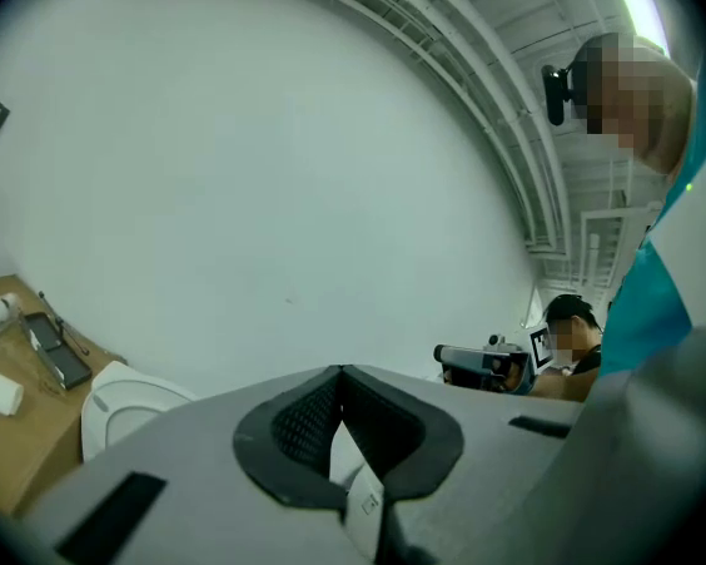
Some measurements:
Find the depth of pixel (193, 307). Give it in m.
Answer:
0.425 m.
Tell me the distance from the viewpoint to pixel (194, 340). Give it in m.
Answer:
The depth is 0.429 m.
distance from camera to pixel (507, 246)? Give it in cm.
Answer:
Somewhere near 134.7 cm.
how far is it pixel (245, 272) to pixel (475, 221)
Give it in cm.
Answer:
Around 124.3 cm, point to point.
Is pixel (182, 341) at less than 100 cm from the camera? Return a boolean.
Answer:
true
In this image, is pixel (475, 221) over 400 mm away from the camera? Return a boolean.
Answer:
true
